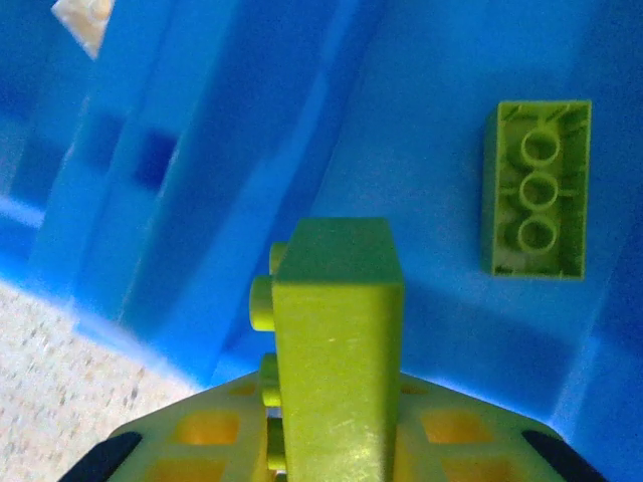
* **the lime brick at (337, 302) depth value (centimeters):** 5.7
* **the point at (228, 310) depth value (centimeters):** 12.1
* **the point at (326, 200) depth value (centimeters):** 17.5
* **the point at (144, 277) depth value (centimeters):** 7.3
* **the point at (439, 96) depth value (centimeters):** 16.7
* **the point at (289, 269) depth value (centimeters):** 6.2
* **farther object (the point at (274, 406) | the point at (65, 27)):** point at (65, 27)
